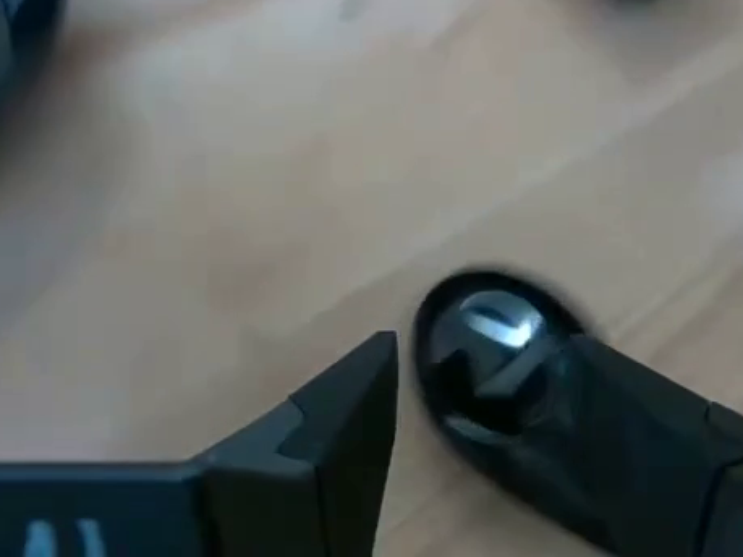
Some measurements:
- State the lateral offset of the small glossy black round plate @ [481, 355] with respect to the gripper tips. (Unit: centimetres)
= left by 0.1
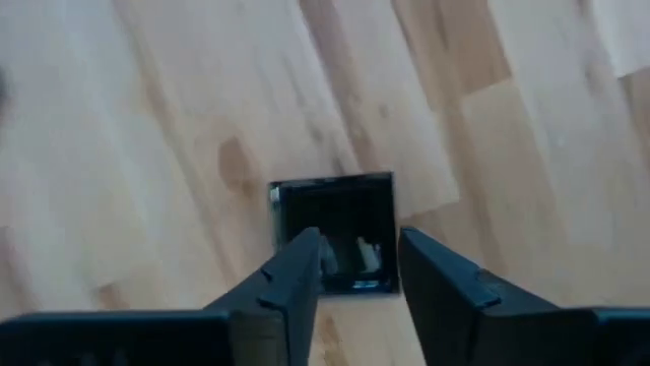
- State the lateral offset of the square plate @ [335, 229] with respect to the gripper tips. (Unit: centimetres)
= left by 0.8
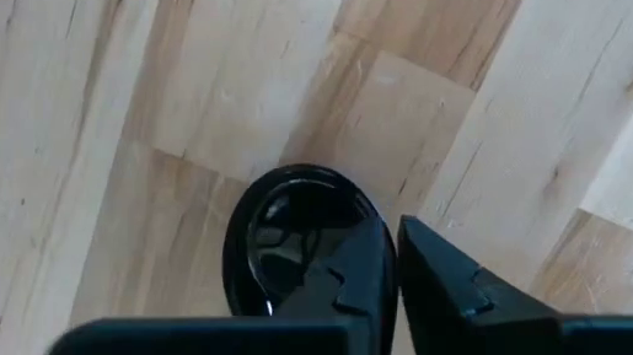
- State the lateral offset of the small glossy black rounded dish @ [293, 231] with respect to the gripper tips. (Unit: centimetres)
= left by 2.8
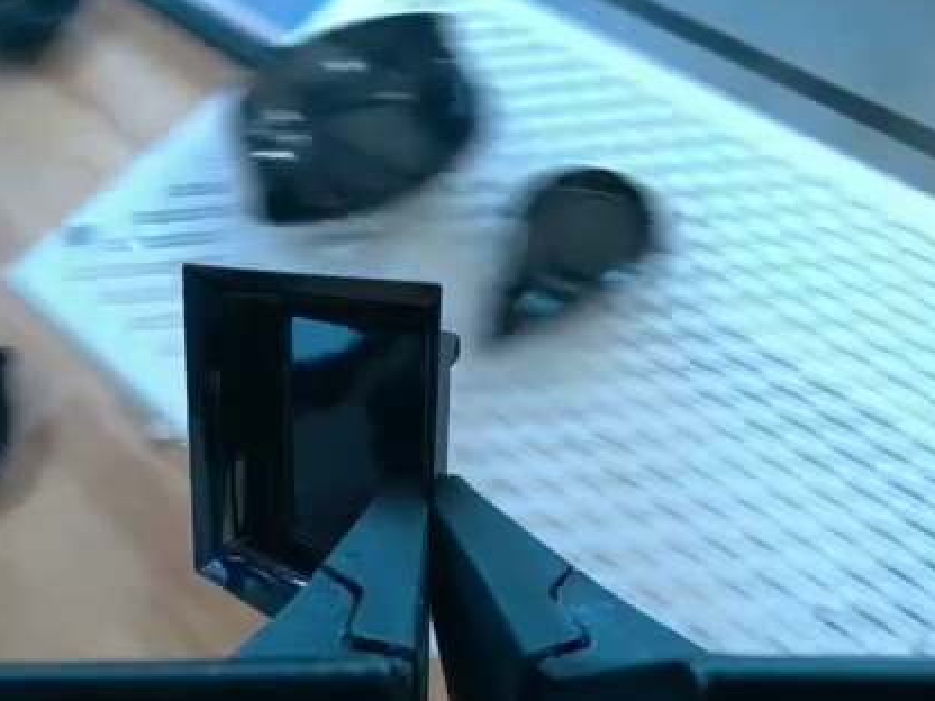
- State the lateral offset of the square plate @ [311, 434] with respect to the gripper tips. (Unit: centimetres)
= left by 1.9
